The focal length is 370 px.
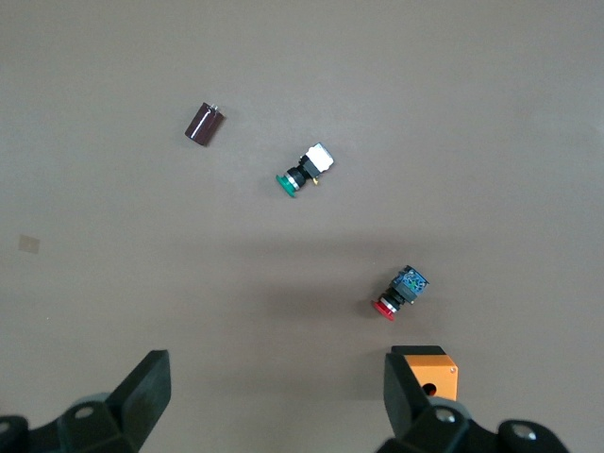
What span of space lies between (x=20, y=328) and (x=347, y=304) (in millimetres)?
504

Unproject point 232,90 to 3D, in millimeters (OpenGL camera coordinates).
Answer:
(-100, 192, -507)

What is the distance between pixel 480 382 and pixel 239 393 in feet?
1.23

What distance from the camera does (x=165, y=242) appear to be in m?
0.54

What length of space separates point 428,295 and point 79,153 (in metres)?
0.55

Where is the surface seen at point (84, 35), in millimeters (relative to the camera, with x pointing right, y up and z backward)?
(-304, 266, -500)

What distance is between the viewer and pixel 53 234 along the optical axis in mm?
537

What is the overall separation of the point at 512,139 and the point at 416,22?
0.693 feet

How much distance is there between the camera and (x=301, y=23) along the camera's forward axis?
49.5cm

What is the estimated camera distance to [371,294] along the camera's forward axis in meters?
0.55

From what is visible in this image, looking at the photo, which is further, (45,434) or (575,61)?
(575,61)

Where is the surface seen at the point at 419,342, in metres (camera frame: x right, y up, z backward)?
(0.175, -0.174, -0.554)

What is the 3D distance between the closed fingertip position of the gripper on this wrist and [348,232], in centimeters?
38.0

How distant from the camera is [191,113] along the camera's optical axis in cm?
51.2

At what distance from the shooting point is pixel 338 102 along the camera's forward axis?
50.8 cm

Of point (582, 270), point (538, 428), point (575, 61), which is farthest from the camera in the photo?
point (582, 270)

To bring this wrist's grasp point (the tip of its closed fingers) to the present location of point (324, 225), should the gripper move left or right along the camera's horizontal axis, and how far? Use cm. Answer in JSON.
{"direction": "right", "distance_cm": 4.0}

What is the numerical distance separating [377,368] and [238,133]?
408 mm

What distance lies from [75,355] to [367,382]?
455 mm

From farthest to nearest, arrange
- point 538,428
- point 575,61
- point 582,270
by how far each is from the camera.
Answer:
1. point 582,270
2. point 575,61
3. point 538,428

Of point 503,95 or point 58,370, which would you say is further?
point 58,370

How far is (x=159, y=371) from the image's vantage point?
0.457 ft

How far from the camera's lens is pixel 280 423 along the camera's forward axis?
1.882 feet

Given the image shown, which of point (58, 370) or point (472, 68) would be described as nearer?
point (472, 68)

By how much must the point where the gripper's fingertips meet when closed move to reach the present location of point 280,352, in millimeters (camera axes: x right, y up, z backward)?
(-25, -131, -394)

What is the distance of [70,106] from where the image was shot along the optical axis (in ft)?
1.68

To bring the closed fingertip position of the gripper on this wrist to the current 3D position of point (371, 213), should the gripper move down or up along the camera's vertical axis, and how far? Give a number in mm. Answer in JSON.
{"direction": "up", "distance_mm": 80}
